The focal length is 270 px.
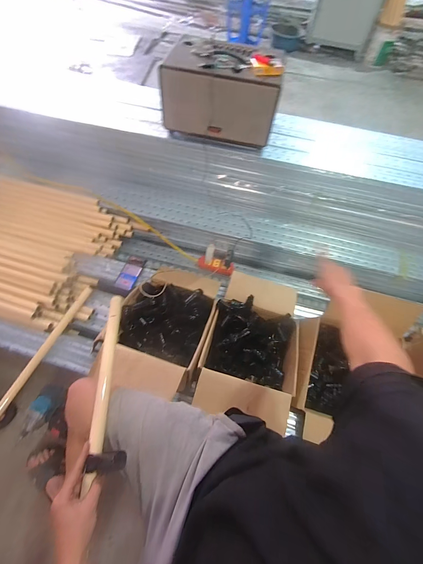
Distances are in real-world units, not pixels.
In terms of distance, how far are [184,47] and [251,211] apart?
61.4cm

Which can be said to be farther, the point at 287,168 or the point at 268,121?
the point at 287,168

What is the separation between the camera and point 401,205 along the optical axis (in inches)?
40.32

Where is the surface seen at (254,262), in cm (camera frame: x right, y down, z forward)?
(19.9, -8.7, 121.5)

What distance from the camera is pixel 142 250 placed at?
4.098 ft

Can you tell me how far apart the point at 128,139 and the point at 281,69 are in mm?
688

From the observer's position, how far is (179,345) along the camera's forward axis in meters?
0.931

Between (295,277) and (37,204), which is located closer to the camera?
(295,277)

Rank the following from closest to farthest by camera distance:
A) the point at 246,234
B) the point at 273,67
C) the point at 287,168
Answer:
the point at 273,67 < the point at 287,168 < the point at 246,234

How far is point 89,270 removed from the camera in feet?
3.483

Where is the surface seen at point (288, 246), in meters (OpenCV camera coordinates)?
(0.317, -0.148, 1.102)

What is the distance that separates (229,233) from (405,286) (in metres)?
0.750

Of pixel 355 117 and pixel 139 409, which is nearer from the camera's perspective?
pixel 139 409

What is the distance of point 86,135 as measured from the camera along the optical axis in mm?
1214

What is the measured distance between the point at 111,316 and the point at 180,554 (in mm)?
447

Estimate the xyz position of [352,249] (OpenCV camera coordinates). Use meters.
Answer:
(0.587, -0.137, 1.107)

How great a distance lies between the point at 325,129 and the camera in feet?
3.781

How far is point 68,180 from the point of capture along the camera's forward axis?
1309 millimetres

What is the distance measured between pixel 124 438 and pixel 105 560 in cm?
51.9

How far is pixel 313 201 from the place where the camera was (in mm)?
1092

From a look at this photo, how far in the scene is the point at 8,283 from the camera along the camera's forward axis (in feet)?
4.199

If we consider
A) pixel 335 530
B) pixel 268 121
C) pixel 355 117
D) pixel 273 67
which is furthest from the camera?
pixel 355 117

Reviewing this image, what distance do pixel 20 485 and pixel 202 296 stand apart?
31.04 inches
